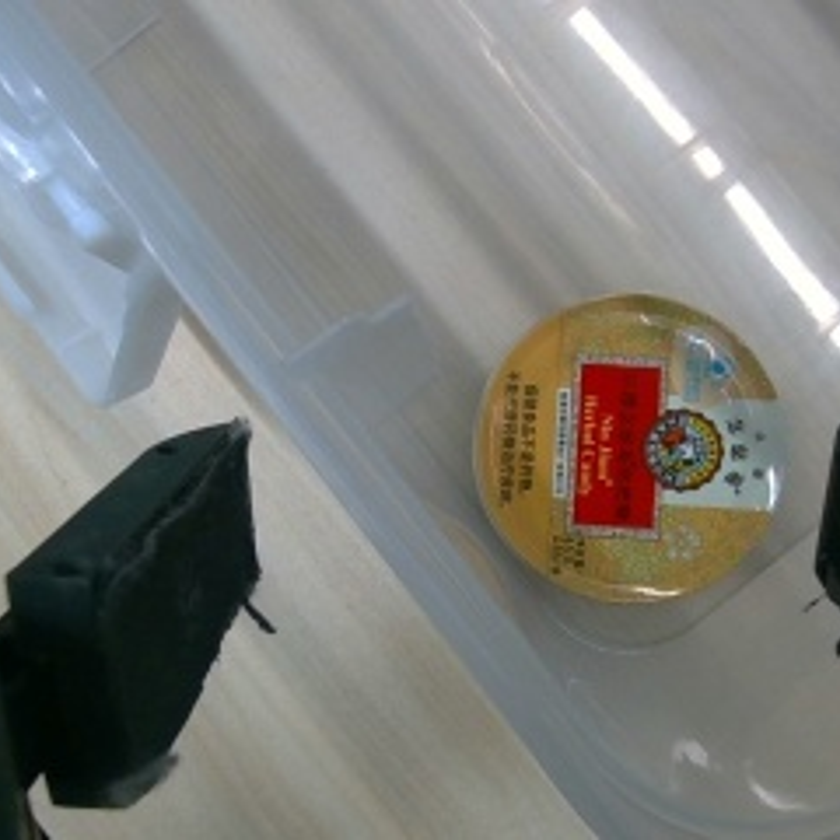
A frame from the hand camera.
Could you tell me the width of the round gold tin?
That'd be about 6.8 cm.
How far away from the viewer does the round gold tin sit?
Close to 17.1 cm.
